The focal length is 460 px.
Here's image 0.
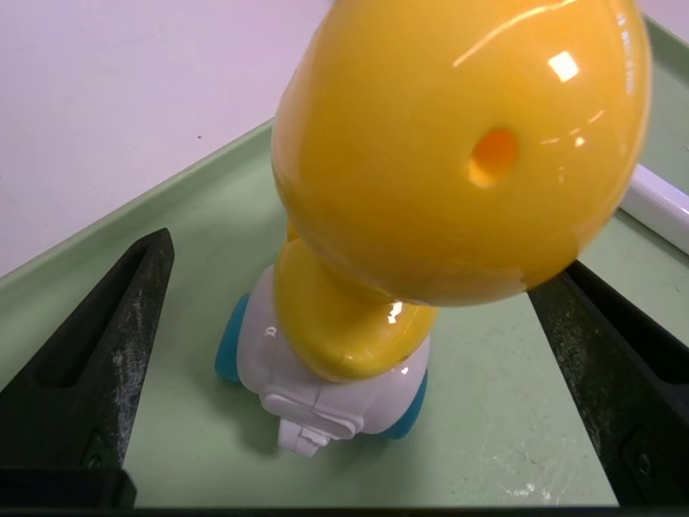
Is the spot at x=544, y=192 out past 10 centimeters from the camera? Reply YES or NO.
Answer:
NO.
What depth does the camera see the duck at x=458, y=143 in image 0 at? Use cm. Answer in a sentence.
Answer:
Its depth is about 4.9 centimeters.
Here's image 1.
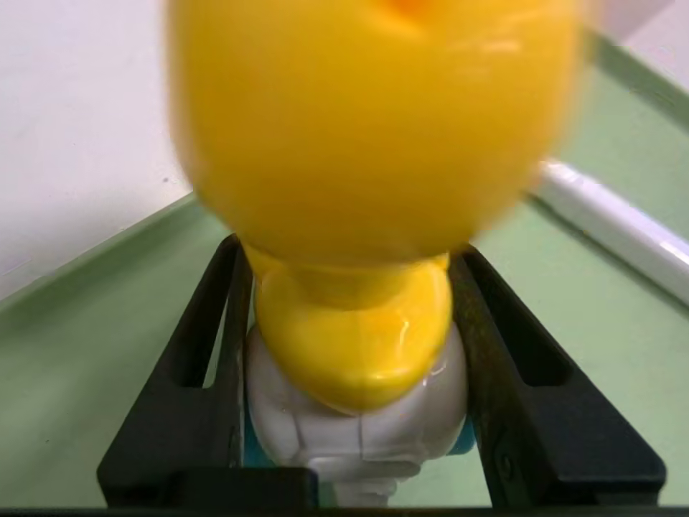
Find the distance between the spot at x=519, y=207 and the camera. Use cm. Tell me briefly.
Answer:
Approximately 19.0 centimeters.
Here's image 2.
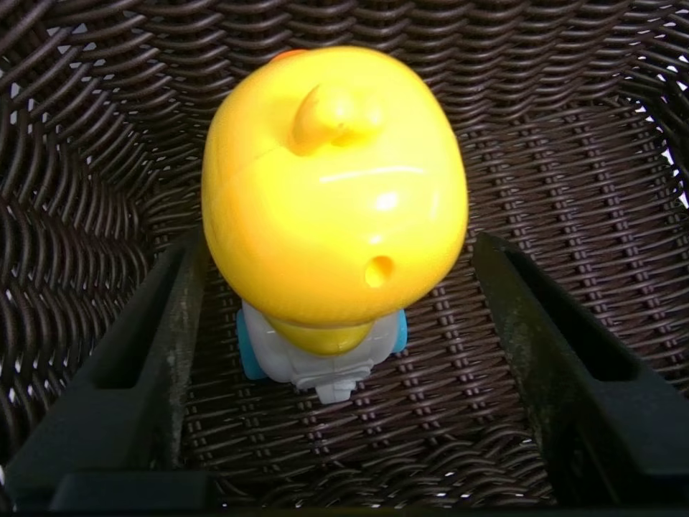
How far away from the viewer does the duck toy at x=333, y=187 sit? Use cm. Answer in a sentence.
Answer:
The depth is 7.0 centimeters.
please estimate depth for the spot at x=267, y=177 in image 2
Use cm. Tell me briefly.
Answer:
Depth: 7.0 centimeters.
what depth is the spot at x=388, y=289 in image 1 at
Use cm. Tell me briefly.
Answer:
Roughly 8.7 centimeters.
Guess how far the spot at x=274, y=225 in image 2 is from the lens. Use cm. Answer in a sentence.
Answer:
It's about 7.2 centimeters away.
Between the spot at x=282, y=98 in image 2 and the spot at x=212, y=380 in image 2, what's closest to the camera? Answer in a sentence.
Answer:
It's the spot at x=282, y=98 in image 2.
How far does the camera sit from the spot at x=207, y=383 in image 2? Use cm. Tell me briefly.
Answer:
Close to 17.3 centimeters.
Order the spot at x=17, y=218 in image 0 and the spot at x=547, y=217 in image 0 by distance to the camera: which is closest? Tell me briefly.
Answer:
Going with the spot at x=547, y=217 in image 0.
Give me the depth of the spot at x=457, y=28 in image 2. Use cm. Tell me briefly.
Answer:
Somewhere near 16.0 centimeters.
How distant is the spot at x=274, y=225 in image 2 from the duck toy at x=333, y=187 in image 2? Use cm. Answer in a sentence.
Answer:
That's roughly 1.1 centimeters.
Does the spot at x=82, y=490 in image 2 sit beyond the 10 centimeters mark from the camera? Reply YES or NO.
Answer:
NO.
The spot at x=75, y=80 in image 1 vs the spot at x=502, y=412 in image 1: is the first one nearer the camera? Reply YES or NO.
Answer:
NO.
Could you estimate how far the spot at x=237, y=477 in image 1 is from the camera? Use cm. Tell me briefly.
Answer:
About 6.6 centimeters.
